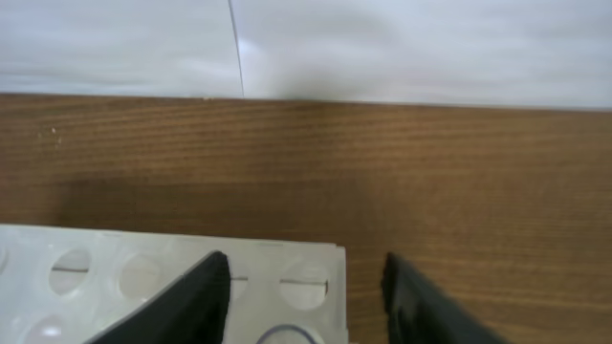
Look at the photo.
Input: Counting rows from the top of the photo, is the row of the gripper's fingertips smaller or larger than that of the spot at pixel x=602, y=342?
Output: Smaller
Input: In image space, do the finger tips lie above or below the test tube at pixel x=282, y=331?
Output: Above
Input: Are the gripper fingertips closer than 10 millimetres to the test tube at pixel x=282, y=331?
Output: No
